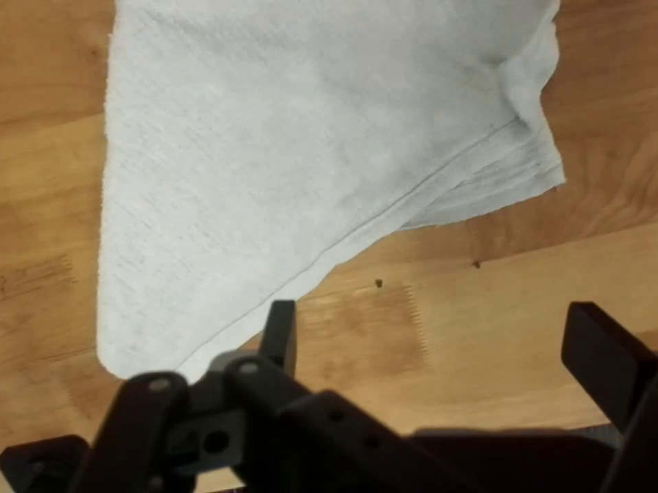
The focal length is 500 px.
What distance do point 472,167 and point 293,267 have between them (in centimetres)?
13.0

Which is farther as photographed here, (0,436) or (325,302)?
(0,436)

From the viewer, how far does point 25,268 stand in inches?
13.78

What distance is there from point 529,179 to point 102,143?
263 mm

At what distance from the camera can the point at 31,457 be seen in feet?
1.298

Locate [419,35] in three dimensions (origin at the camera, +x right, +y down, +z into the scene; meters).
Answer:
(0.050, -0.117, 0.278)

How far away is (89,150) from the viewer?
319 mm

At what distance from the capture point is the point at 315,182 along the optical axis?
0.309 m

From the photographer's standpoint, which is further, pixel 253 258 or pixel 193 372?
pixel 193 372

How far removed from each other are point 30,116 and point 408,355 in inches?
11.47

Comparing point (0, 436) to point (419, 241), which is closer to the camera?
point (419, 241)

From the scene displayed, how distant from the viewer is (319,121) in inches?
11.78

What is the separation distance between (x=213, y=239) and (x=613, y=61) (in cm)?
26.1

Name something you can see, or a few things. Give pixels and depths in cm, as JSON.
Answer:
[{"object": "towel", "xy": [294, 157], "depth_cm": 30.6}]

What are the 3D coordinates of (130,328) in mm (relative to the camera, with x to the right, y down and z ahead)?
(-135, 56, 346)

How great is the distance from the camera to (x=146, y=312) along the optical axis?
0.343 meters

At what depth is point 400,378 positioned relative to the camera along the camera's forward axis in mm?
366

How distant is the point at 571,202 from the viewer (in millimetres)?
314
